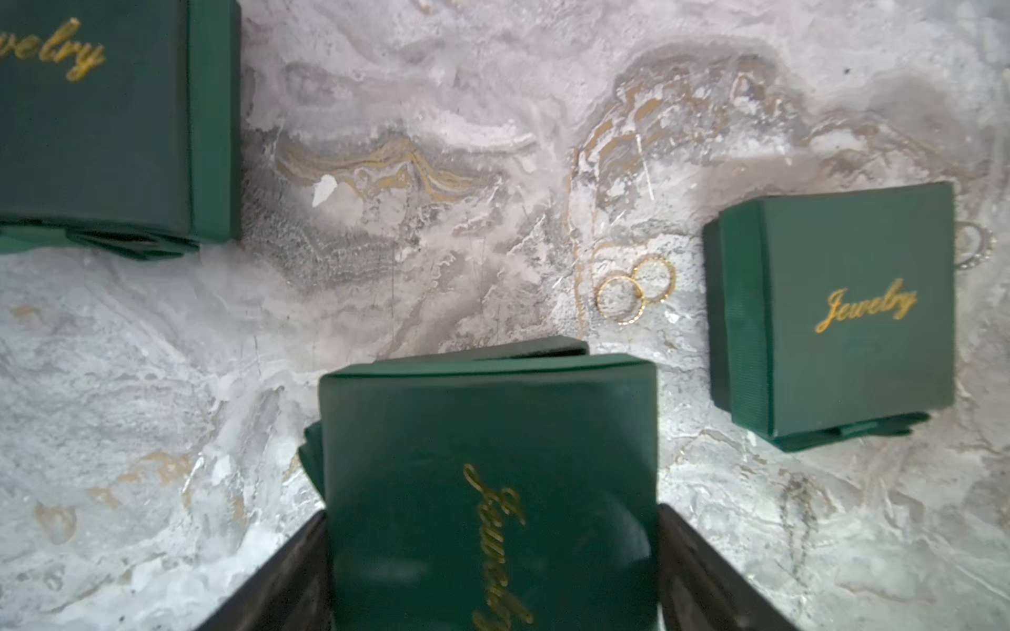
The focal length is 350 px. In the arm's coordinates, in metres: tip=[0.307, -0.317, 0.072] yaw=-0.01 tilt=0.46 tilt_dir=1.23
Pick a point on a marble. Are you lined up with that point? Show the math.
Marble: at (437, 110)
Spot straight below the gripper: (496, 522)
Offset right in the picture ~ -0.014 m
Offset up in the picture ~ 0.128 m
Picture right, in the arm's axes = (cos(yaw), sin(yaw)) = (cos(-0.01), sin(-0.01)) = (1.000, -0.010)
Picture up, in the arm's axes = (-sin(yaw), cos(yaw)) = (0.010, 1.000)
Move = offset right * picture right + offset up * picture up = -0.014 * (1.000, -0.010) + 0.128 * (0.010, 1.000) = (-0.013, 0.128) m
Target = tip + move = (0.307, -0.317) + (-0.013, 0.128) = (0.294, -0.189) m
Distance to move = sqrt((-0.013)**2 + 0.128**2) = 0.129 m
Lined up (within 0.02 m)? 0.129 >= 0.02, so no
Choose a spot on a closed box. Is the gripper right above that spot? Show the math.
Closed box: at (837, 312)
Spot straight below the gripper: (496, 522)
Offset right in the picture ~ 0.131 m
Offset up in the picture ~ 0.052 m
Picture right, in the arm's axes = (cos(yaw), sin(yaw)) = (cos(-0.01), sin(-0.01)) = (1.000, -0.010)
Picture up, in the arm's axes = (-sin(yaw), cos(yaw)) = (0.010, 1.000)
Move = offset right * picture right + offset up * picture up = 0.131 * (1.000, -0.010) + 0.052 * (0.010, 1.000) = (0.132, 0.051) m
Target = tip + move = (0.307, -0.317) + (0.132, 0.051) = (0.439, -0.266) m
Distance to move = sqrt(0.132**2 + 0.051**2) = 0.142 m
Lined up (within 0.02 m)? 0.142 >= 0.02, so no
